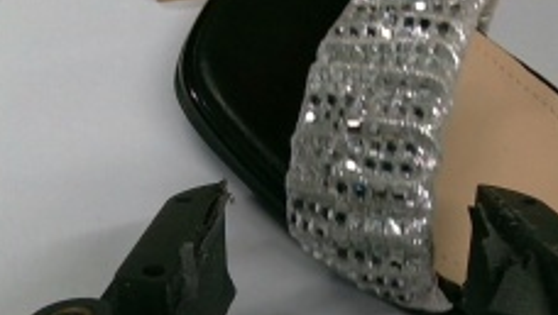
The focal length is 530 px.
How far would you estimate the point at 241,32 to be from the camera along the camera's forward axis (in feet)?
0.490

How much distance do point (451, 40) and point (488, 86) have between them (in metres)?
0.043

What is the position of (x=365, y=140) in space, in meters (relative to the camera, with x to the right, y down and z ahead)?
(0.018, -0.003, 0.111)

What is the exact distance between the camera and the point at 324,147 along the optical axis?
11.4cm

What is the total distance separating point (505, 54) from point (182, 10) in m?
0.100

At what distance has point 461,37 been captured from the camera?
110 mm

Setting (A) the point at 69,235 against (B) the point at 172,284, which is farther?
(A) the point at 69,235

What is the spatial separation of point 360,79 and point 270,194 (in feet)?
0.122

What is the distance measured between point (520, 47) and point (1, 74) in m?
0.164

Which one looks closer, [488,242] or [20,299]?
[488,242]

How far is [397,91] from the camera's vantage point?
0.109 m

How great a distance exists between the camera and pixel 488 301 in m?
0.091

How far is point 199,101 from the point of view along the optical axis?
0.457 feet

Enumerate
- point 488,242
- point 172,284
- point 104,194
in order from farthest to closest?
point 104,194
point 488,242
point 172,284

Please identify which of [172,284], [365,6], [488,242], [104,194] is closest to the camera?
[172,284]

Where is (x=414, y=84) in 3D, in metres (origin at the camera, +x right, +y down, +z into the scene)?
(0.027, -0.015, 0.106)

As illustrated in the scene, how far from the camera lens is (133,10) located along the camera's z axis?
0.173 m

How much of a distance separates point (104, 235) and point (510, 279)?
0.311 feet

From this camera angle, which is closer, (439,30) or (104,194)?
(439,30)

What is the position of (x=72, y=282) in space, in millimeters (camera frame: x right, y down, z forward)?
(-49, 30, 126)

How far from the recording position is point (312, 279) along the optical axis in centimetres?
13.2

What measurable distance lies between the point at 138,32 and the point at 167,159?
0.047 m

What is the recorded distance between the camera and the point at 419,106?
10.0cm
